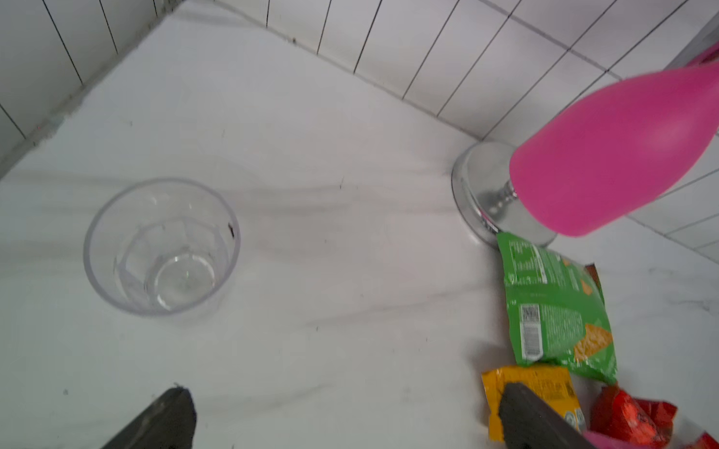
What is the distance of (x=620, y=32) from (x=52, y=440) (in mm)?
589

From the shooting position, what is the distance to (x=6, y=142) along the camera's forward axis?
27.6 centimetres

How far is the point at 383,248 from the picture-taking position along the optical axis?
0.346 metres

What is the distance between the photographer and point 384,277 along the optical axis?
0.331 m

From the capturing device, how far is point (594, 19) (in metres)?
0.358

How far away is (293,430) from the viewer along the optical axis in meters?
0.249

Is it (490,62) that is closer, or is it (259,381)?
(259,381)

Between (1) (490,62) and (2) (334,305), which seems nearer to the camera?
(2) (334,305)

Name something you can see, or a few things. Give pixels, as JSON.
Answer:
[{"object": "clear plastic cup", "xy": [161, 247]}]

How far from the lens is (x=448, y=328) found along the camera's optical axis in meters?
0.334

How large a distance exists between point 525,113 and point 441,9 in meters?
0.171

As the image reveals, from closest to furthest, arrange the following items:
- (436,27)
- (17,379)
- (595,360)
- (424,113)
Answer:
(17,379) → (595,360) → (436,27) → (424,113)

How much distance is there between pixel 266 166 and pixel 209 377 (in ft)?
0.628

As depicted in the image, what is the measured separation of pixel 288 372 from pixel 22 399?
0.575ft

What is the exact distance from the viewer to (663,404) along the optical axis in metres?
0.341

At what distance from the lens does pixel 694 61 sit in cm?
24.8

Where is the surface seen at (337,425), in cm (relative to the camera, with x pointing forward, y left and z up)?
(26.2, 1.9, -14.8)

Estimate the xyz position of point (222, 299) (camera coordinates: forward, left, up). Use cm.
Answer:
(26.5, 11.5, -5.9)
